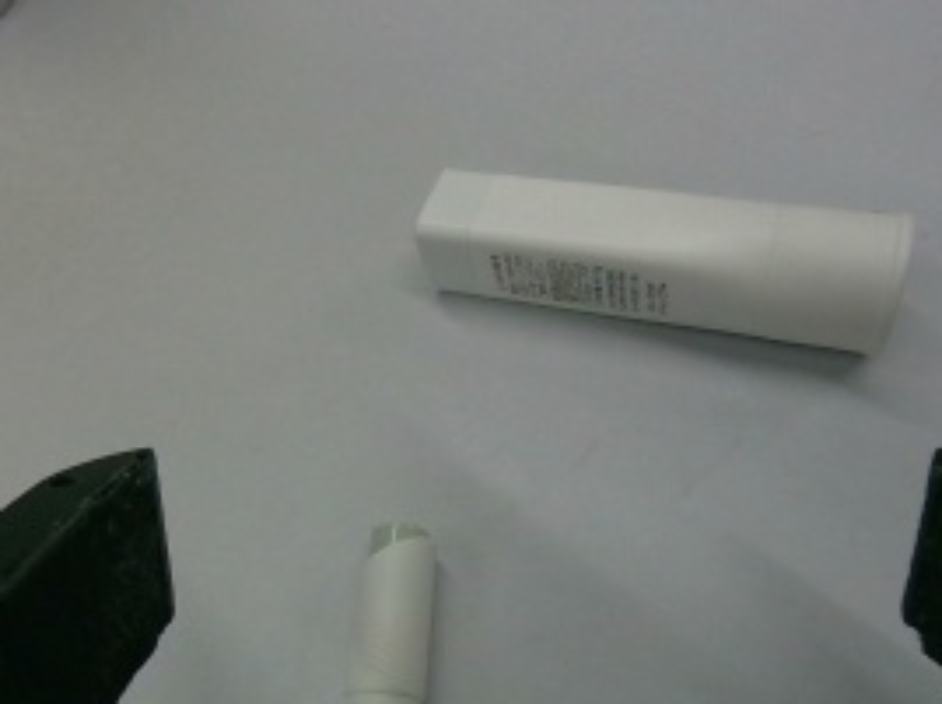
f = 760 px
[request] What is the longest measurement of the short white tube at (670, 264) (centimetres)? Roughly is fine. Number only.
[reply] 9
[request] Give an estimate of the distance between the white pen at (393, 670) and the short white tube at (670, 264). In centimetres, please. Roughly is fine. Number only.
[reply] 8
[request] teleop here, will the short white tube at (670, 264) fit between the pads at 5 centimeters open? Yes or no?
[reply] Yes
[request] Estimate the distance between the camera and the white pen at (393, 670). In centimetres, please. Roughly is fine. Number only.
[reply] 12
